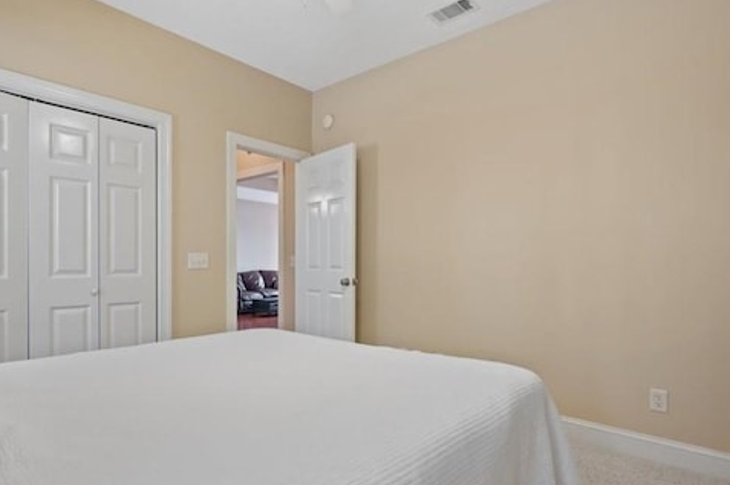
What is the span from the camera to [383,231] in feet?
11.9

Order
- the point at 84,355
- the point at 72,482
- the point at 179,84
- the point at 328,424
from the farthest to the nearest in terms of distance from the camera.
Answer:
1. the point at 179,84
2. the point at 84,355
3. the point at 328,424
4. the point at 72,482

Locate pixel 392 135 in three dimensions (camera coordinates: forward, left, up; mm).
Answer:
(3614, -205, 859)

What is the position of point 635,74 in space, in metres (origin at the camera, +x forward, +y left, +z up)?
(2.62, -1.48, 0.92)

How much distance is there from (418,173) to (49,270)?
2.60m

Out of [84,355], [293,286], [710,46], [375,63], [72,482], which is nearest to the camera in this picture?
[72,482]

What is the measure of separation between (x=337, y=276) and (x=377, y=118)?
135 centimetres

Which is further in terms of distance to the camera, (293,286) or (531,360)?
(293,286)

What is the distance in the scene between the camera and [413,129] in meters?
3.50

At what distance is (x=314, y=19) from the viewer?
9.75ft

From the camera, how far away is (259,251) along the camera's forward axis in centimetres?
899

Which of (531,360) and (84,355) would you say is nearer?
(84,355)

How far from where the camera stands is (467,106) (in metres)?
3.23

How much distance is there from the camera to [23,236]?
229 centimetres

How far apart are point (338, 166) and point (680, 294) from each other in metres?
2.41

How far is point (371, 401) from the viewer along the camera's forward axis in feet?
3.76

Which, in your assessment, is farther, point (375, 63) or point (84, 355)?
point (375, 63)

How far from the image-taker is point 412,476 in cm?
80

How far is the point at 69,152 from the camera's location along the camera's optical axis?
2.51 m

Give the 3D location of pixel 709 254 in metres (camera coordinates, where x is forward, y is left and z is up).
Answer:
(2.37, -1.72, -0.07)

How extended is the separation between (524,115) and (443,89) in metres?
0.66

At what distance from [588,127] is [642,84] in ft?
1.02

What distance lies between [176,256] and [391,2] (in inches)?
86.3
